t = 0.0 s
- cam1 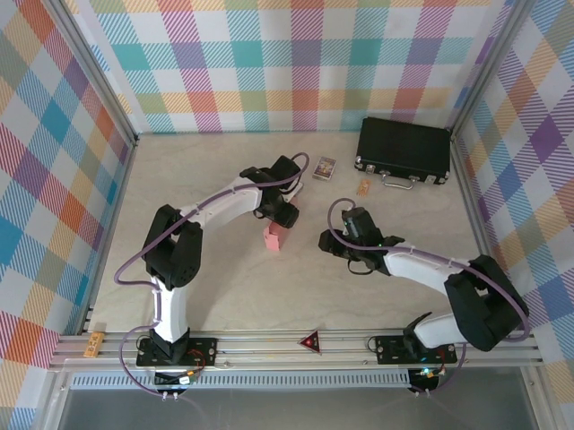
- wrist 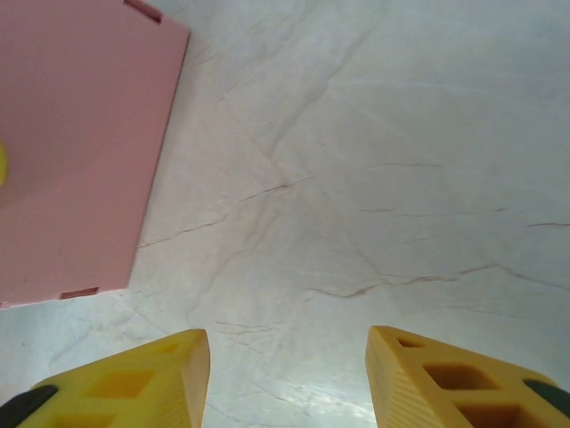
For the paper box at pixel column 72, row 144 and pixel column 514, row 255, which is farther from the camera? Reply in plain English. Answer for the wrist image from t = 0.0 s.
I think the paper box at pixel column 72, row 144.
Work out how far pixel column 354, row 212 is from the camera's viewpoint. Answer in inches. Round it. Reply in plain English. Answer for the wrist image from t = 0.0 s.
Close to 5 inches.
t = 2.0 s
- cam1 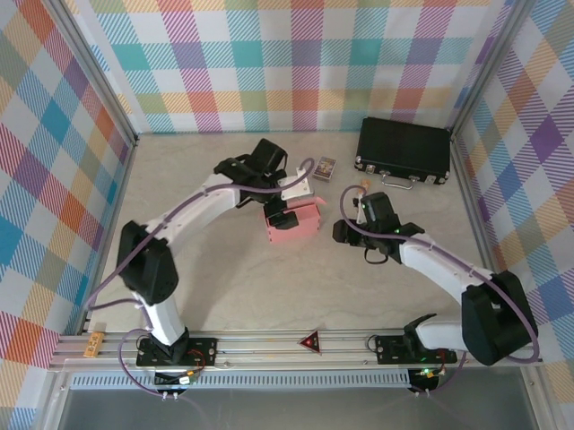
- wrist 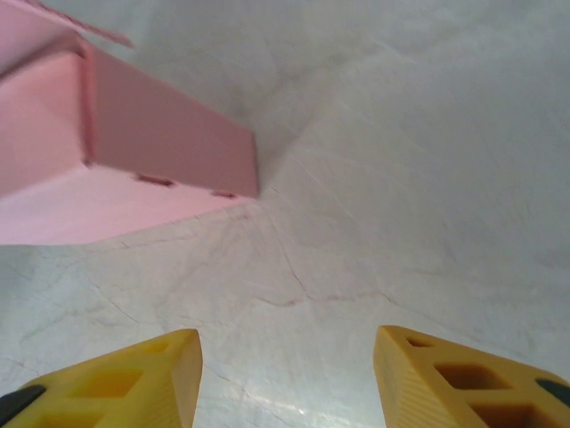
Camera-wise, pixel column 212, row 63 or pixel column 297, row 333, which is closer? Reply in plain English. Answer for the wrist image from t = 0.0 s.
Pixel column 297, row 333, I think.
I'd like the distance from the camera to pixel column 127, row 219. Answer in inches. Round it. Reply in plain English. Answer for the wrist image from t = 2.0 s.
The camera is 8 inches from pixel column 127, row 219.
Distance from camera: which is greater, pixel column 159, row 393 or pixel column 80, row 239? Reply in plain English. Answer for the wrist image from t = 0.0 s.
Pixel column 80, row 239 lies farther out.
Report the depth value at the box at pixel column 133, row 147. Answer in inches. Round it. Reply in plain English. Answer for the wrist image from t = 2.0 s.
The camera is 5 inches from the box at pixel column 133, row 147.
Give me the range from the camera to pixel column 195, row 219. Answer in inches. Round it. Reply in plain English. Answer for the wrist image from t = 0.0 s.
The camera is 7 inches from pixel column 195, row 219.
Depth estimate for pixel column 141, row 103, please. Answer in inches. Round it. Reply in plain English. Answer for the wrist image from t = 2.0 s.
Its depth is about 5 inches.
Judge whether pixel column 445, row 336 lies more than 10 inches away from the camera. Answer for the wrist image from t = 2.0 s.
No.
